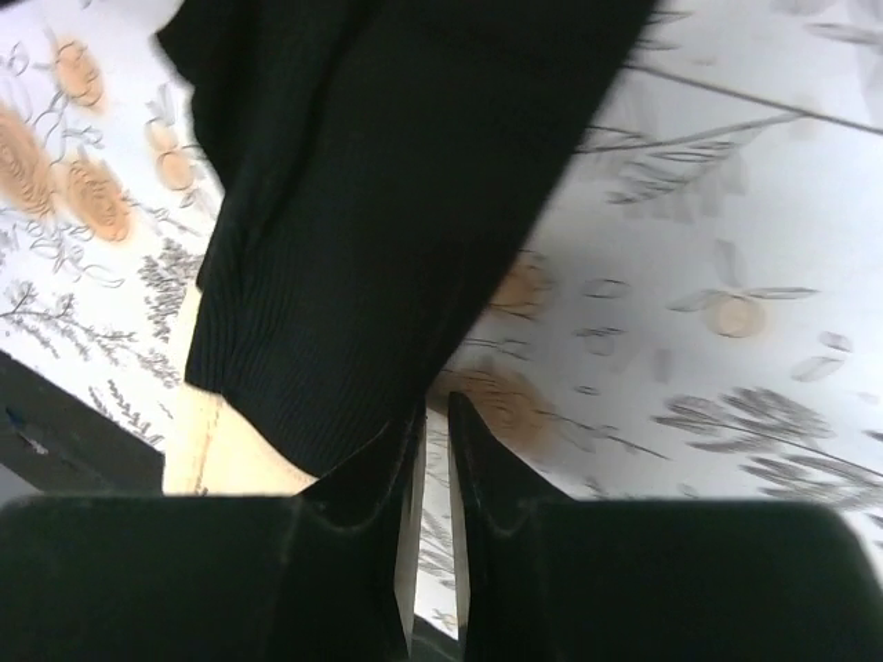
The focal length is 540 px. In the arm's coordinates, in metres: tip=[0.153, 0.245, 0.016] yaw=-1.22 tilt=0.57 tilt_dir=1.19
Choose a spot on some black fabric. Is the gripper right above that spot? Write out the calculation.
Black fabric: pixel (388, 141)
Spot straight below the gripper: (443, 399)
Gap right in the image ≈ -0.012 m
Gap up in the image ≈ 0.068 m
Image right, in the arm's axes = (cos(yaw), sin(yaw)) = (cos(-1.22), sin(-1.22)) = (0.344, -0.939)
Image up, in the arm's axes = (-sin(yaw), cos(yaw)) = (0.939, 0.344)
Move = gap right · image right + gap up · image up = -0.012 · (0.344, -0.939) + 0.068 · (0.939, 0.344) = (0.060, 0.035) m
New position = tip + move = (0.153, 0.245) + (0.060, 0.035) = (0.213, 0.280) m
Length of the move = √(0.060² + 0.035²) = 0.069 m
Lined up (within 0.02 m)? 0.069 ≥ 0.02, so no
